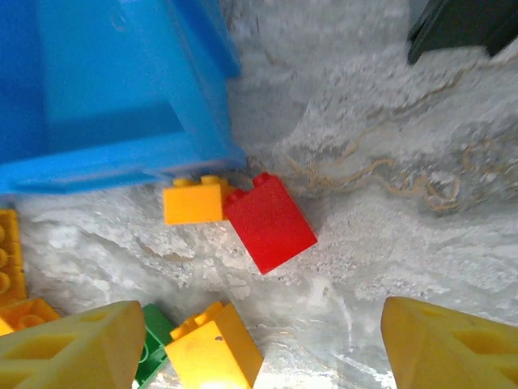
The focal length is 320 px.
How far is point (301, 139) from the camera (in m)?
0.183
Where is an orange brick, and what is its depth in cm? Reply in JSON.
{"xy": [195, 202], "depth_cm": 16.1}
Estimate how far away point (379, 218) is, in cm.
17.3
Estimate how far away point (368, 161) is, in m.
0.176
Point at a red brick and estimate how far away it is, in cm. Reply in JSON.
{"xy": [269, 221], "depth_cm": 15.7}
